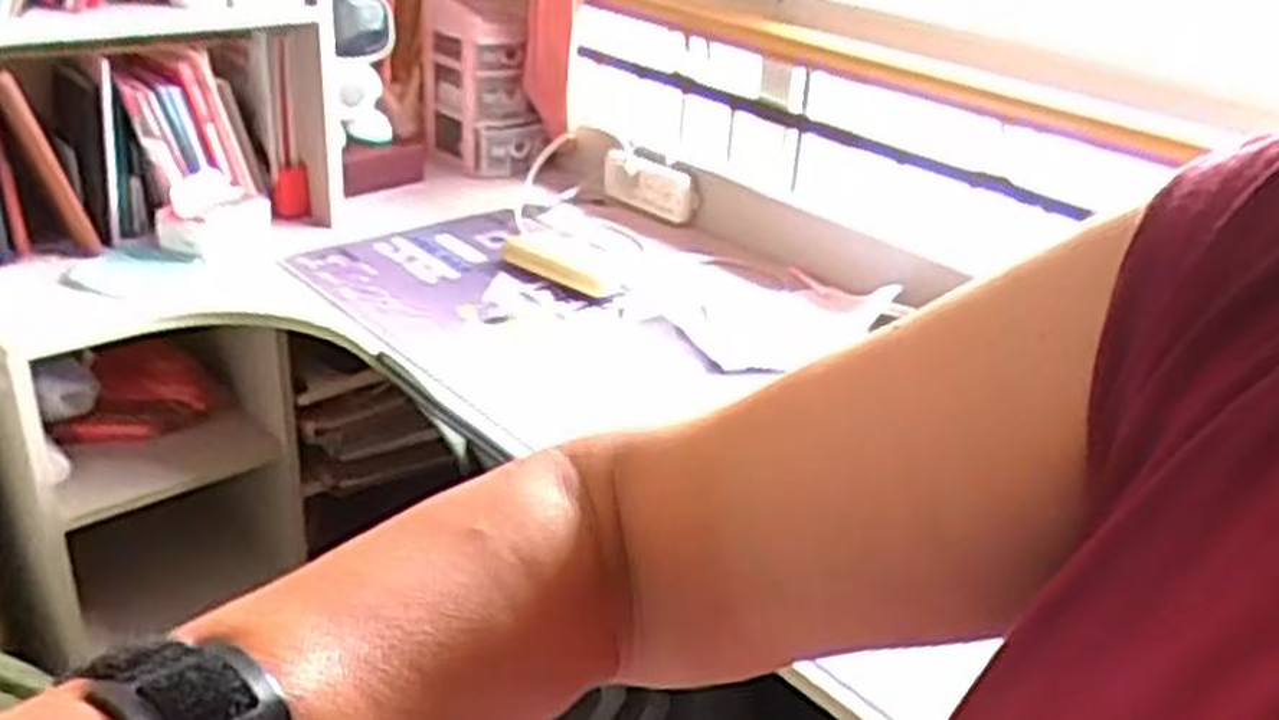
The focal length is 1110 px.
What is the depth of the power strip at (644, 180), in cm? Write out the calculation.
Endpoints: (603, 165), (696, 207)
Physical span ≈ 16.6 cm
Apparent span = √((696 − 603)² + (207 − 165)²) = 102 px
Distance from the camera = focal length × physical span ÷ apparent span = 1110 × 16.6 ÷ 102 = 180.6 cm
